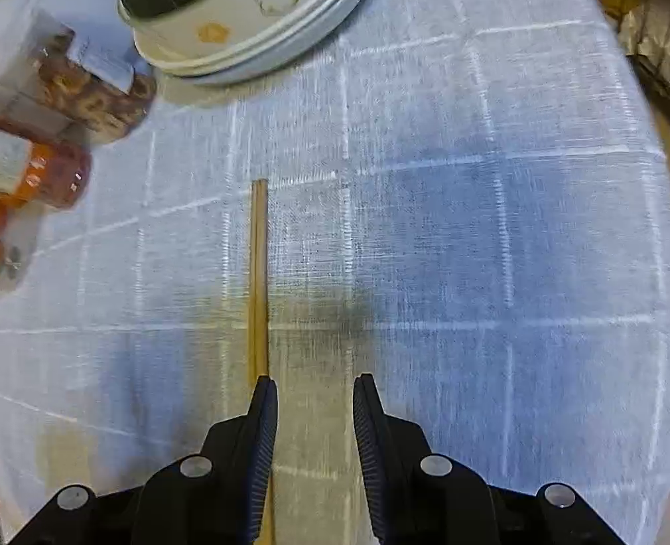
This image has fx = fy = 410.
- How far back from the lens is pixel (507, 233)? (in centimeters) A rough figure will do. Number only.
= 16
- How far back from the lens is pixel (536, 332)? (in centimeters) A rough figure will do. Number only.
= 15
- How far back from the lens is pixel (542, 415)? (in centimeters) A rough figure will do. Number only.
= 14
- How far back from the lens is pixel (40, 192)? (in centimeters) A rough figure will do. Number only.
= 25
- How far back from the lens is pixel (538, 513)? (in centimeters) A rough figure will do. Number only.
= 6
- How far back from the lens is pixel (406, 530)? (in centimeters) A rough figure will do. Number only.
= 6
